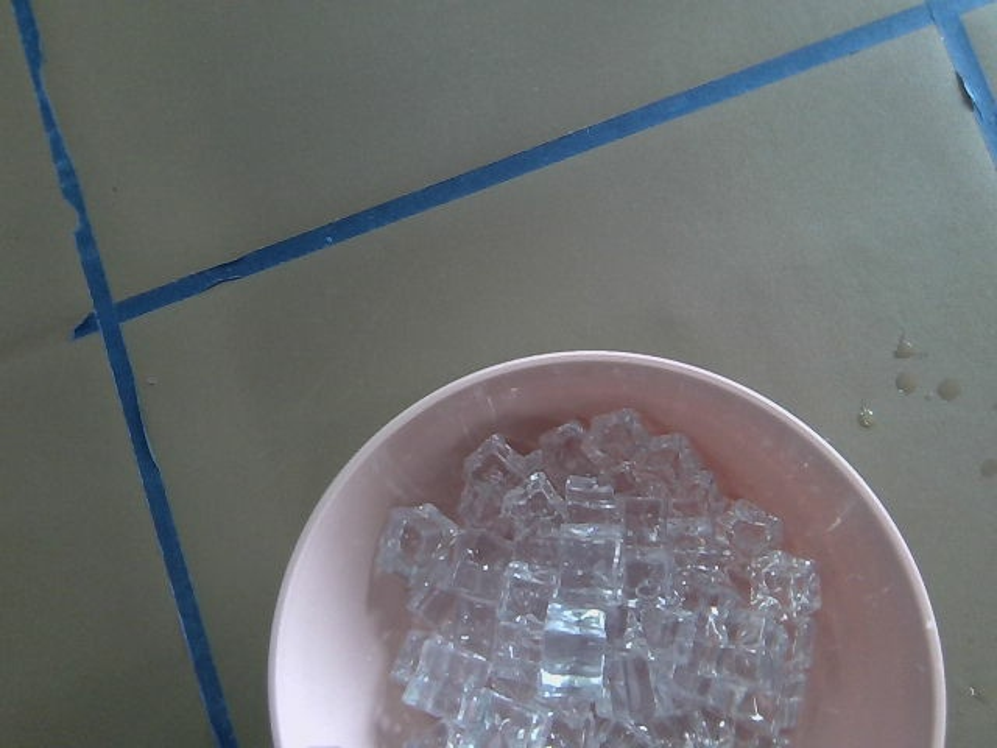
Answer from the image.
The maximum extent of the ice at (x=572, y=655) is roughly 1.3 in.
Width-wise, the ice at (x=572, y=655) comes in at 0.9 in.
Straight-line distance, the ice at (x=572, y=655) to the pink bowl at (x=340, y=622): 3.3 in.
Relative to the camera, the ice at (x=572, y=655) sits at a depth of 10.2 in.
